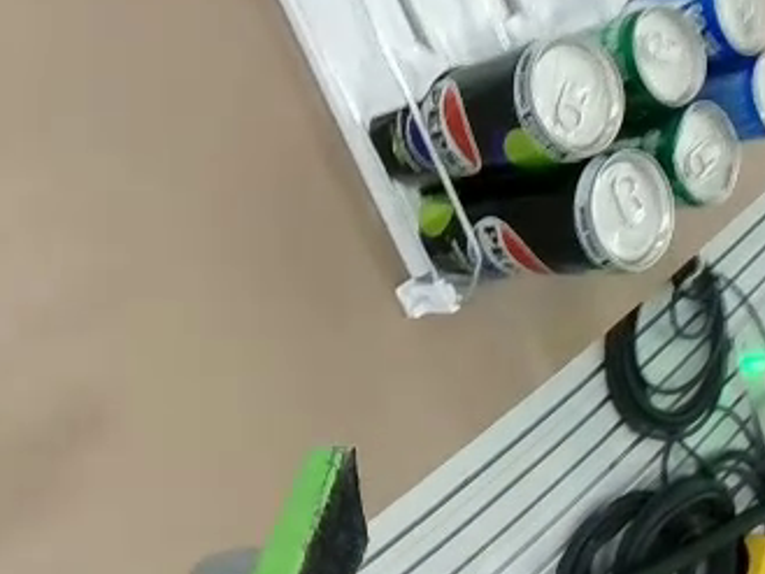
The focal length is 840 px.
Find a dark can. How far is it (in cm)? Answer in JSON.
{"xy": [603, 212], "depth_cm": 35.8}
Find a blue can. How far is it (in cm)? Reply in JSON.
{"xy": [763, 91], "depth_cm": 44.5}
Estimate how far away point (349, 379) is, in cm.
44.3
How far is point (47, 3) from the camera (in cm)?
36.4
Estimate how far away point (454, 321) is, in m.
0.48
